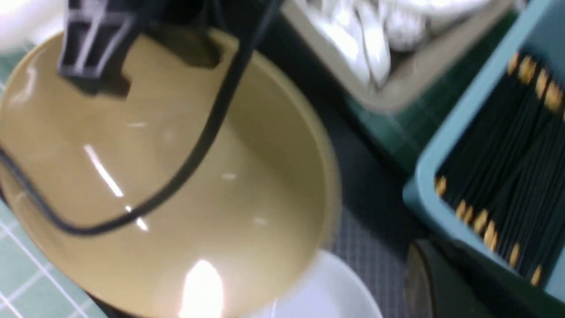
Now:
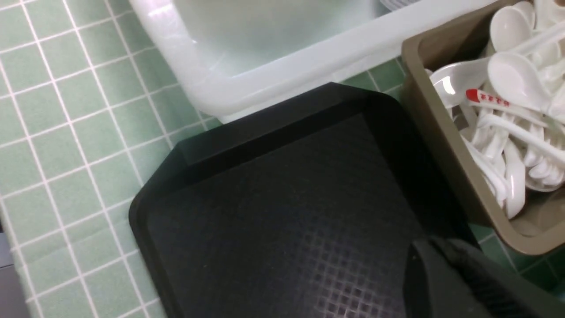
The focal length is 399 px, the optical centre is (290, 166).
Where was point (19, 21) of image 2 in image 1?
out of view
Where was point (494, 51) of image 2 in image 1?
out of view
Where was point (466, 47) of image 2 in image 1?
out of view
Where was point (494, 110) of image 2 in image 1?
out of view
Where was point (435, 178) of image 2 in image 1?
[311, 66]
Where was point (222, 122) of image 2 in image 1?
hidden
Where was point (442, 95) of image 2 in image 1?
out of view
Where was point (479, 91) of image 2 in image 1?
out of view
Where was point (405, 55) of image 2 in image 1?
out of view
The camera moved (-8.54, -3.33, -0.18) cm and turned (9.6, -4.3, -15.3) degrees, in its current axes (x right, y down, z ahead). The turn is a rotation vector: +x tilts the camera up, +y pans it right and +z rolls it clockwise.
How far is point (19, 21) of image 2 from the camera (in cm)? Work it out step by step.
In image 1: out of view, so can't triangulate
Estimated depth ~ 41.1 cm
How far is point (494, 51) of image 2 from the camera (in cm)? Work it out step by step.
In image 1: out of view, so can't triangulate
Estimated depth ~ 39.5 cm
